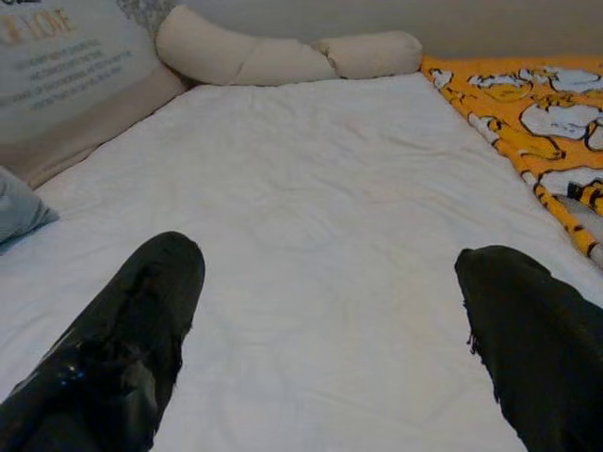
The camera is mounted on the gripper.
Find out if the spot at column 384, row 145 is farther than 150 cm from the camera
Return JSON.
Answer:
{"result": false}
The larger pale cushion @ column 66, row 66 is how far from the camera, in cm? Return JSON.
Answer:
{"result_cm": 70}
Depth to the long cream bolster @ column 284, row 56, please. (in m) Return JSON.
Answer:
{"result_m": 1.06}
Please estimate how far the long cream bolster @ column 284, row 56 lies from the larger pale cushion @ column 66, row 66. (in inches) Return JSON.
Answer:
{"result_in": 22}
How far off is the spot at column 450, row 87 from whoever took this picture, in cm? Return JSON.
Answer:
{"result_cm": 87}
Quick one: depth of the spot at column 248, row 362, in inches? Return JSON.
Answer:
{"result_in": 12}
